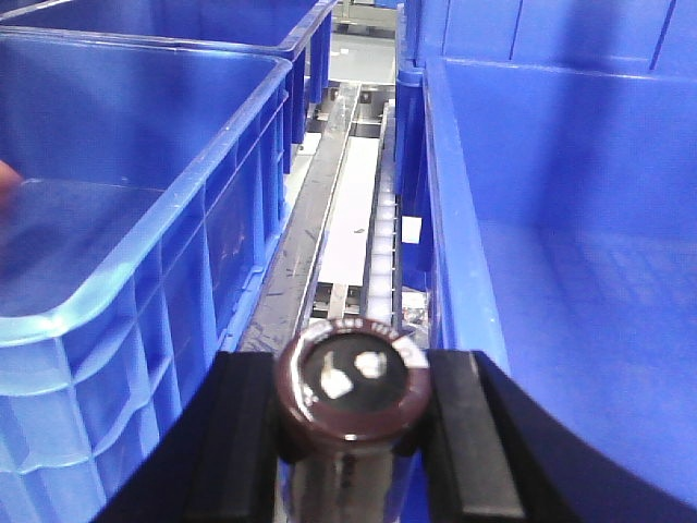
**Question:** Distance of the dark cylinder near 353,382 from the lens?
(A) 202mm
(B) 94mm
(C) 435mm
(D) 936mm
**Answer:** B

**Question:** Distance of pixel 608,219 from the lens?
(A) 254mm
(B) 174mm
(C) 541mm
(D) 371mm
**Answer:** C

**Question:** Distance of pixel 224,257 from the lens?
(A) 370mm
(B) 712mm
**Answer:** A

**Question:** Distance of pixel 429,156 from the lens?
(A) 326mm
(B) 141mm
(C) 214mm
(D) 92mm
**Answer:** A

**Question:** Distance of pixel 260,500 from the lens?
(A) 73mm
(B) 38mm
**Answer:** A

